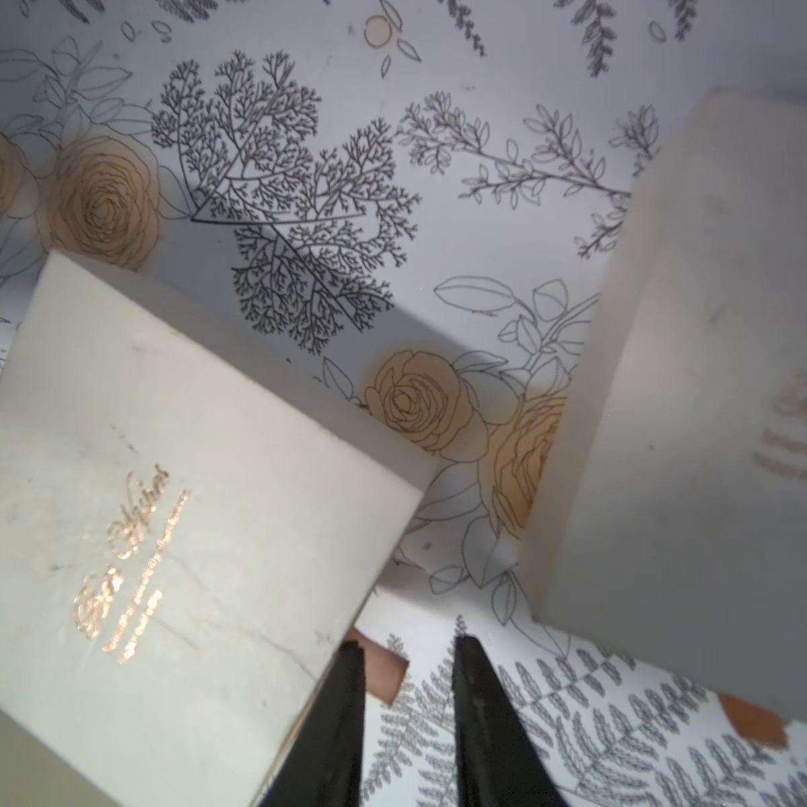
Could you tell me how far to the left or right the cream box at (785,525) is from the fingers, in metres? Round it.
Right by 0.06 metres.
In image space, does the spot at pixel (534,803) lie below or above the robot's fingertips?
Below.
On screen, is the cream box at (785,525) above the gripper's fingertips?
Yes.
